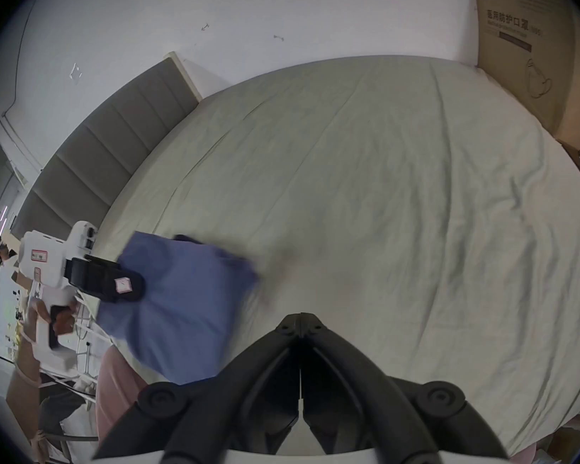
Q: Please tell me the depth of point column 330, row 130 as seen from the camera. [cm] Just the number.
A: 33.3
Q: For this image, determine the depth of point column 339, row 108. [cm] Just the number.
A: 37.3
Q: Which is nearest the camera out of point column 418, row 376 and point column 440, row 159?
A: point column 418, row 376
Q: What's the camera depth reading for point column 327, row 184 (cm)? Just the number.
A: 26.6
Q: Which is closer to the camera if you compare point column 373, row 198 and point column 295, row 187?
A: point column 373, row 198
